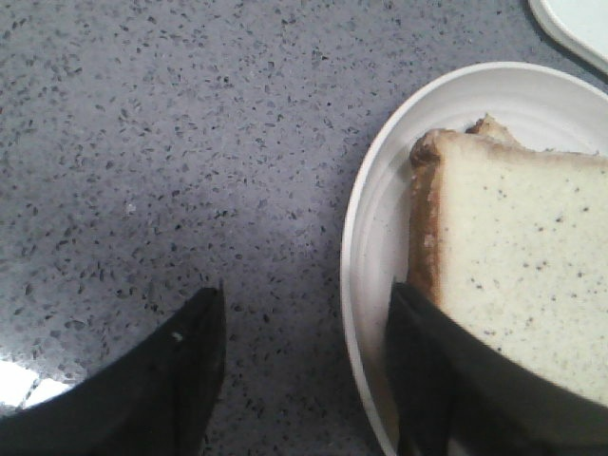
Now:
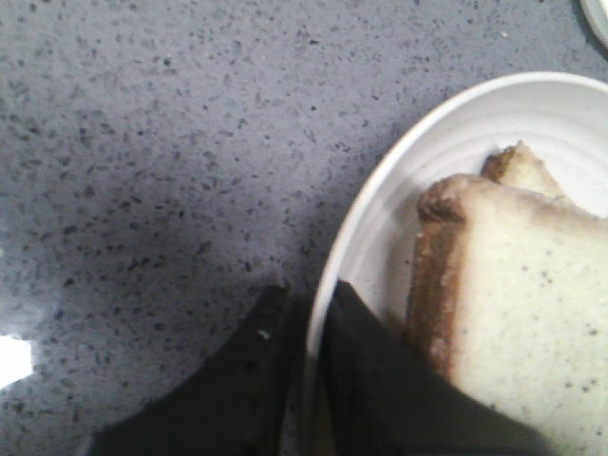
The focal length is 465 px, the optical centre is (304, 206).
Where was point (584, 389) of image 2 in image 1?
[538, 268]
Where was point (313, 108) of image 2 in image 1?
[329, 104]
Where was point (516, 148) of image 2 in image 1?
[484, 119]
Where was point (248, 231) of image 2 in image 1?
[291, 191]
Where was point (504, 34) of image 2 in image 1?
[471, 40]
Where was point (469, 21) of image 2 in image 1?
[441, 33]
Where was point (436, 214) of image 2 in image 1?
[422, 159]
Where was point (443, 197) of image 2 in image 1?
[423, 144]
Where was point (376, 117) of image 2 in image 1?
[376, 107]
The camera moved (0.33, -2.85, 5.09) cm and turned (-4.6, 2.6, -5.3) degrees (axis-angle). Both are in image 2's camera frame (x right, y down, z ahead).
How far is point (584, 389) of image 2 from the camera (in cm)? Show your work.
Same point in image 1: (538, 268)
Lens distortion: small
With the camera's turn undone = (538, 268) rotated by (4.6, -2.6, 5.3) degrees = (505, 249)
Disparity in y = 249 - 389 = -140 px
Pixels from centre = 249 - 206 = 43 px
Depth = (focal length × move down - pixels from centre × move ahead) / disparity = (465 × (-2.85) - 43 × 5.09) / (-140) = (-1325.25 - 218.87) / (-140) = -1544.12 / (-140) = 11.0 cm
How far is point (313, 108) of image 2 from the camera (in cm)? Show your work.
Same point in image 1: (329, 104)
Lens distortion: small
With the camera's turn undone = (329, 104) rotated by (4.6, -2.6, 5.3) degrees = (319, 66)
Disparity in y = 66 - 108 = -42 px
Pixels from centre = 66 - 206 = -140 px
Depth = (focal length × move down - pixels from centre × move ahead) / disparity = (465 × (-2.85) - (-140) × 5.09) / (-42) = (-1325.25 - (-712.6)) / (-42) = -612.65 / (-42) = 14.6 cm
